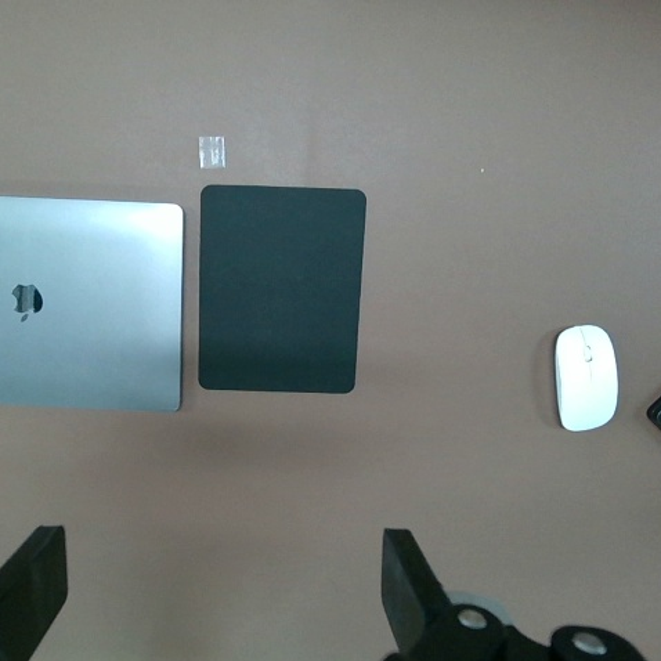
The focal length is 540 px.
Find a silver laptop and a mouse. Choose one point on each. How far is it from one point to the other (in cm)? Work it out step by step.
Silver laptop: pixel (20, 300), depth ~ 53.5 cm
Mouse: pixel (584, 349), depth ~ 53.8 cm
Gap in the image plane ~ 57.0 cm
Depth gap = 53.8 - 53.5 = 0.3 cm
Total distance = sqrt(gap in the image plane**2 + depth gap**2) = sqrt(57.0**2 + 0.3**2) = 57.0 cm
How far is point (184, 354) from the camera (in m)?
0.555
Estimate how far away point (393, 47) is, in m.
0.503
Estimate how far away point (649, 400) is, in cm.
56.9
